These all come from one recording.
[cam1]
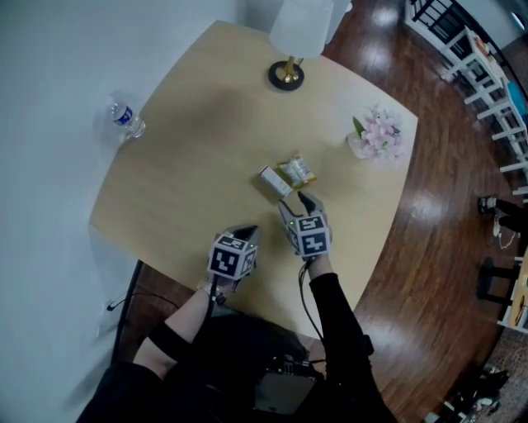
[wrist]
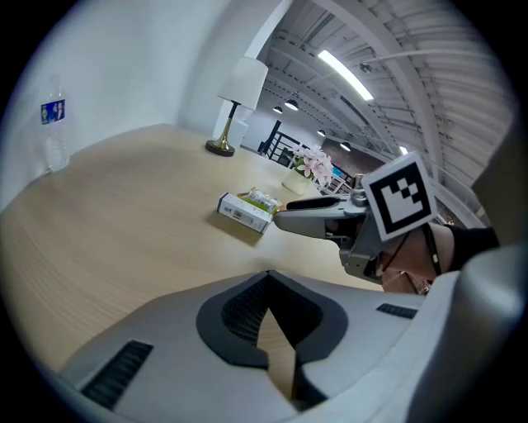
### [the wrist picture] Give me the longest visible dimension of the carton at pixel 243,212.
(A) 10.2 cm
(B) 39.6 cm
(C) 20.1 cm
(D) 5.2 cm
A

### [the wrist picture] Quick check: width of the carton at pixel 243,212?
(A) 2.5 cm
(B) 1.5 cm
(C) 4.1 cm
C

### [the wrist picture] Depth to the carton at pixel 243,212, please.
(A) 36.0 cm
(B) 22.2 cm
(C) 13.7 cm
B

